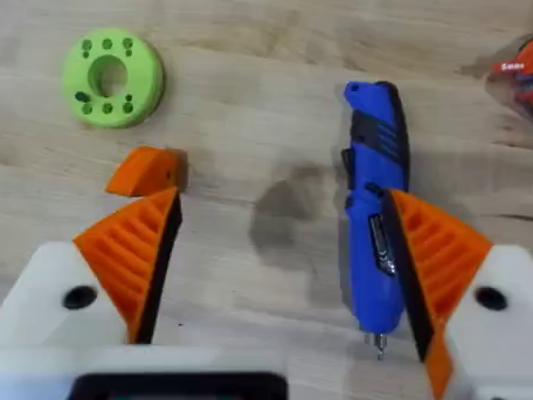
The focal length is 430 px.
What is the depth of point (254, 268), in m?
0.386
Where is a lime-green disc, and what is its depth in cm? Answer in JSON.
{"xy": [109, 45], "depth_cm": 38.3}
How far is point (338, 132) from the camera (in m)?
0.378
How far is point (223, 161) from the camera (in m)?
0.389
